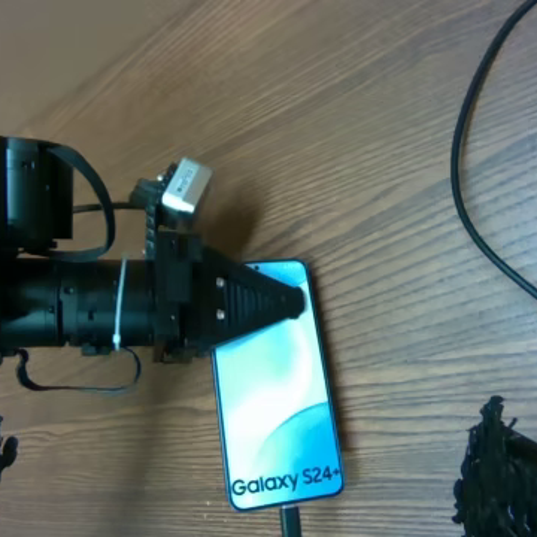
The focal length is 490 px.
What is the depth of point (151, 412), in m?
0.44
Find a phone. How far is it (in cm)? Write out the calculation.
Position in the image: (272, 382)
Edges: (215, 391), (326, 375)
Size in pixels = sqrt((326 - 215)**2 + (391 - 375)**2) = 112 px
True size ~ 7.3 cm
Distance from the camera = focal length * true size / size in pixels = 490 * 7.3 / 112 = 31.9 cm
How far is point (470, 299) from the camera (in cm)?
30.3
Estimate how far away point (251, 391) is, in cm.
31.8
